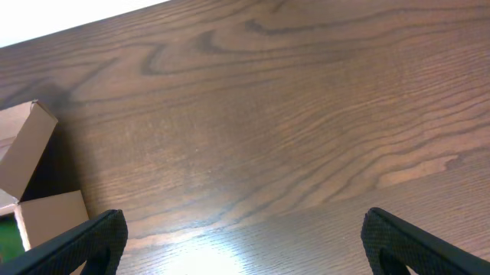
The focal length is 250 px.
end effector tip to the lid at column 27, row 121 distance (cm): 34.3
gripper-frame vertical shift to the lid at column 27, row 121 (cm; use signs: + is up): -3.9
